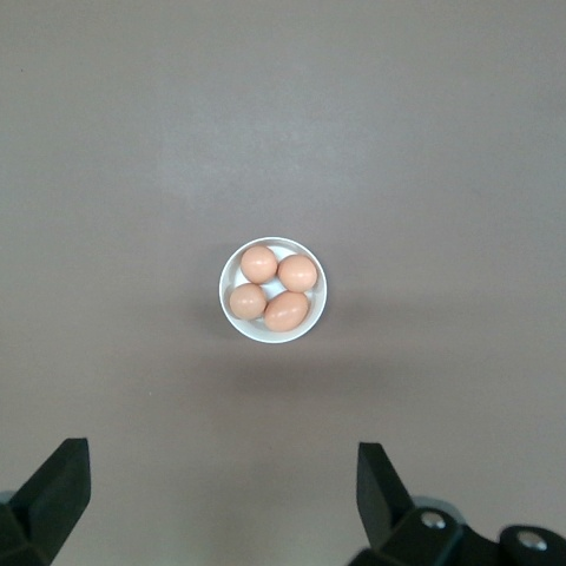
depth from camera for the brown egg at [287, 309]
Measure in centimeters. ~50.4 cm.
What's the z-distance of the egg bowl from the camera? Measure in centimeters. ~52.2 cm.
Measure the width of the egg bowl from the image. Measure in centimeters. ~12.0 cm.
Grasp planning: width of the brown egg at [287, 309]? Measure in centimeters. ~4.6 cm.
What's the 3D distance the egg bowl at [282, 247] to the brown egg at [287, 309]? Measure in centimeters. ~7.3 cm.
